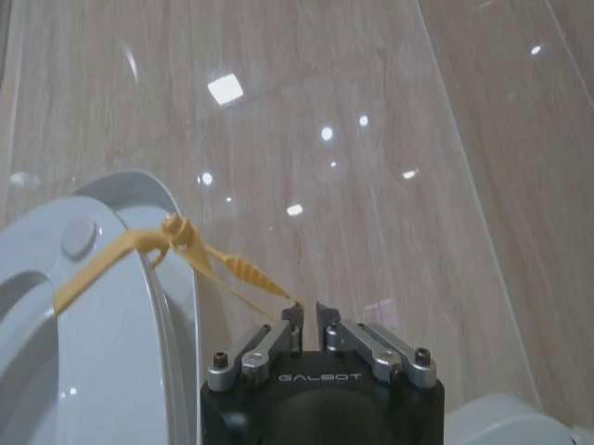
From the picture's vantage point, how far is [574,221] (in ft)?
0.867

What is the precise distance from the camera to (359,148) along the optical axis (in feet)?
1.653

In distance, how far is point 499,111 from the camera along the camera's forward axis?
0.354 meters

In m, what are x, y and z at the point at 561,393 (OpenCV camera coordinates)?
(0.283, 0.134, 0.319)

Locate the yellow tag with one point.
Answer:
(247, 271)

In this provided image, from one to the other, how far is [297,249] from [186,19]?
509mm

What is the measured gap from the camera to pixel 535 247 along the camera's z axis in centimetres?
32.4

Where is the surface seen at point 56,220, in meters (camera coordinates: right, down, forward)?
(-0.225, -0.005, 0.274)

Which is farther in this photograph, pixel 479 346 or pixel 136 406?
pixel 479 346

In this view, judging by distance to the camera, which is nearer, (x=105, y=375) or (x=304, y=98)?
(x=105, y=375)

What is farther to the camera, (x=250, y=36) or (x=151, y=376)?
(x=250, y=36)

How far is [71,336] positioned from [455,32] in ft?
1.696

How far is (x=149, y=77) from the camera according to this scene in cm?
67.6

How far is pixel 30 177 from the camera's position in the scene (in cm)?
70.2

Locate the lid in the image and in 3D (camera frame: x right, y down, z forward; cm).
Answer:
[93,352], at (-13.2, 6.0, 19.1)

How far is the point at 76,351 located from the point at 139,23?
731 millimetres

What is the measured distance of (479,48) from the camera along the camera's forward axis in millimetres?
378

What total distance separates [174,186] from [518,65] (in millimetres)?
560

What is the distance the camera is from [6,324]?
26.9 centimetres
